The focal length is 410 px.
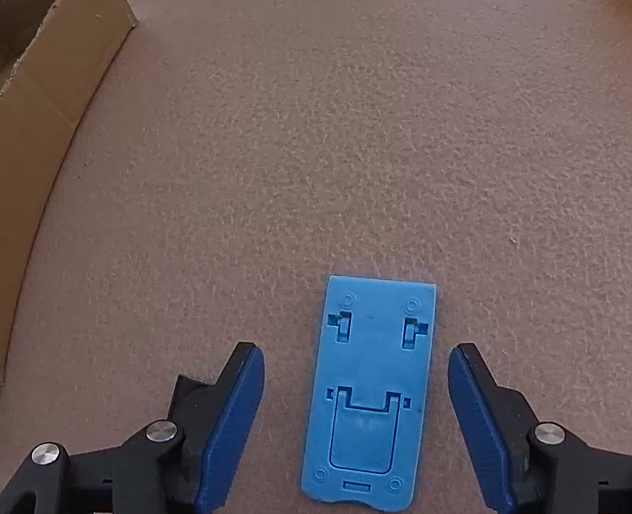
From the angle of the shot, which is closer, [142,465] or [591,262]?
[142,465]

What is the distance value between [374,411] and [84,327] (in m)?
0.129

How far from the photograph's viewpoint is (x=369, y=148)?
0.539 ft

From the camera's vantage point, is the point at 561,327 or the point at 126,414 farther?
the point at 126,414

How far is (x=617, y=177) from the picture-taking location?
13.7 cm

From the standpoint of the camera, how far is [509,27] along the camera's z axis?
175 millimetres

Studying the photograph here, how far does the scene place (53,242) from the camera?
18.4cm

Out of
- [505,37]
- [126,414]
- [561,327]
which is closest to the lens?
[561,327]

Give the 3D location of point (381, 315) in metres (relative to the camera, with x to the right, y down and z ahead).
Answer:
(0.021, 0.019, 0.133)

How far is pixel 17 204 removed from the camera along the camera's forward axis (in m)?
0.170

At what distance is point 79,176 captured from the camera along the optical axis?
196mm

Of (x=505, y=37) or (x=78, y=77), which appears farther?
(x=78, y=77)

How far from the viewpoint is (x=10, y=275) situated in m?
0.170

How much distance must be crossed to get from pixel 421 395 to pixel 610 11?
242 millimetres

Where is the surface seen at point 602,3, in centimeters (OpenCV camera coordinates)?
(17.1, -15.6, 17.3)

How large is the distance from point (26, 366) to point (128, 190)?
10.3 centimetres

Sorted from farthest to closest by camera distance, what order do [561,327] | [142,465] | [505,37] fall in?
[505,37]
[561,327]
[142,465]

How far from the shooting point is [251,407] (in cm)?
10.3

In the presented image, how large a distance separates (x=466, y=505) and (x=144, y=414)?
4.78 inches

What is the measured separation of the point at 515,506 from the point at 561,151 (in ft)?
0.464

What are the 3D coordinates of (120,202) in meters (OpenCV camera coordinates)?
(-0.094, -0.025, 0.182)

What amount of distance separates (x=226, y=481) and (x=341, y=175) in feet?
0.392

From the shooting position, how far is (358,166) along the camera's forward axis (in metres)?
0.162
